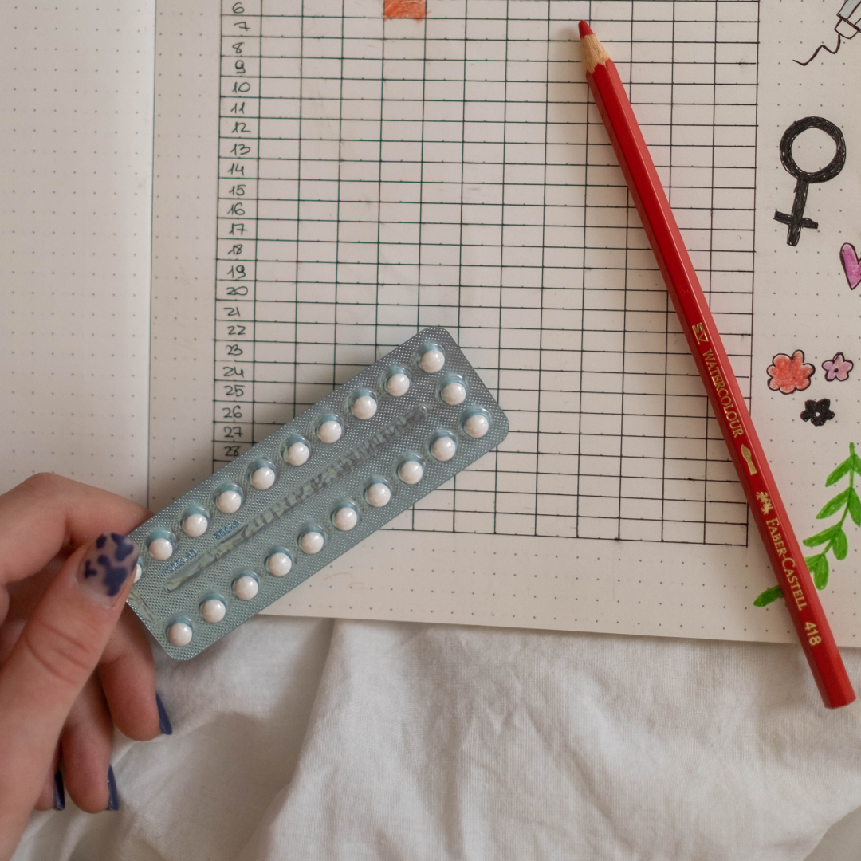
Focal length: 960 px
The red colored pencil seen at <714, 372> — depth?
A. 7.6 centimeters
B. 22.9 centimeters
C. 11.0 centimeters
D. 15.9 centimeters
B

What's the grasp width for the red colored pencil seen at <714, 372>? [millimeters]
7 millimeters.

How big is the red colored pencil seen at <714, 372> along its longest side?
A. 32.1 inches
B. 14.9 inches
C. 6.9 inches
C

